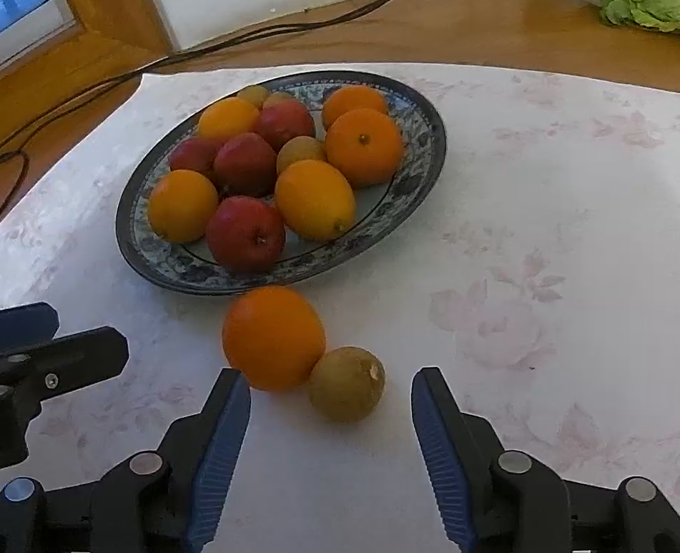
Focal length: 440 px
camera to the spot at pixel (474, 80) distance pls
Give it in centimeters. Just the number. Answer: 26.7
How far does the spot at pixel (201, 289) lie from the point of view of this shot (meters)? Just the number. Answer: 0.171
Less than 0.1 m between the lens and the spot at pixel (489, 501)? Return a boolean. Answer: True
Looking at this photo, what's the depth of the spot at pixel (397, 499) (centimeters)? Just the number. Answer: 12.4
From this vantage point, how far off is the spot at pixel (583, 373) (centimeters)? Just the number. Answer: 13.4
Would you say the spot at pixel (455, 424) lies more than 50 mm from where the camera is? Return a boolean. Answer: True
